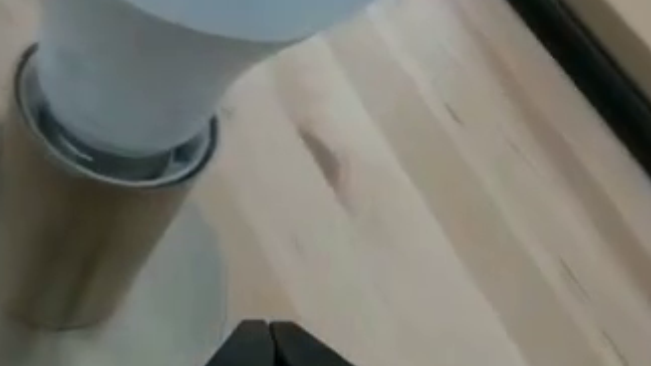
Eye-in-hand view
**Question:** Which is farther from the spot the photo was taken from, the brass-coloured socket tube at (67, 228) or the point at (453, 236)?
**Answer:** The point at (453, 236)

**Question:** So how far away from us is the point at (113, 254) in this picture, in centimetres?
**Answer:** 13.4 centimetres

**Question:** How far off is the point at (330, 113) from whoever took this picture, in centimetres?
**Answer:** 28.6 centimetres

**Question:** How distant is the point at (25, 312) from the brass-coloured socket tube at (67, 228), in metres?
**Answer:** 0.040 metres

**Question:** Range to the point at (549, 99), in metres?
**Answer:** 0.394 metres

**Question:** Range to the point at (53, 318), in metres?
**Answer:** 0.151 metres

